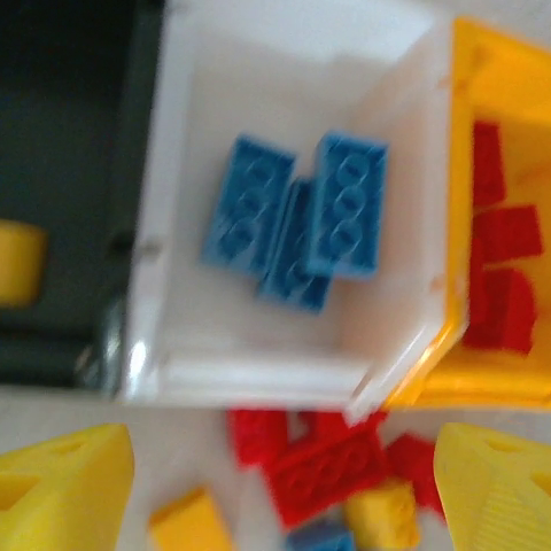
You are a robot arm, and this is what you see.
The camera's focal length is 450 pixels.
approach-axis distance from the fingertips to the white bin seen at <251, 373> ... 90 millimeters.
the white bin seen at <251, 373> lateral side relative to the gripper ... Left.
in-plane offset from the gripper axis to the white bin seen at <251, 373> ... Left by 13 millimeters, down by 52 millimeters.
